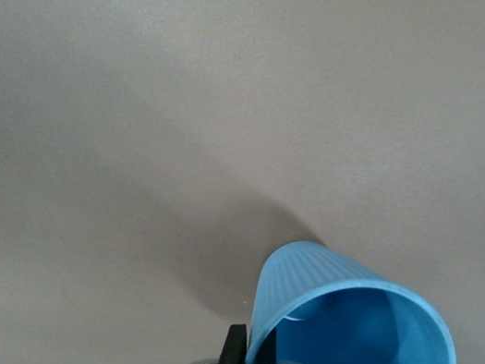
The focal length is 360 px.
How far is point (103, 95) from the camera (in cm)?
19.6
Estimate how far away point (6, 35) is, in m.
0.188
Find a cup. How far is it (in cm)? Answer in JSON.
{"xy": [342, 319], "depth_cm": 21.1}
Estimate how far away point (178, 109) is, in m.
0.199
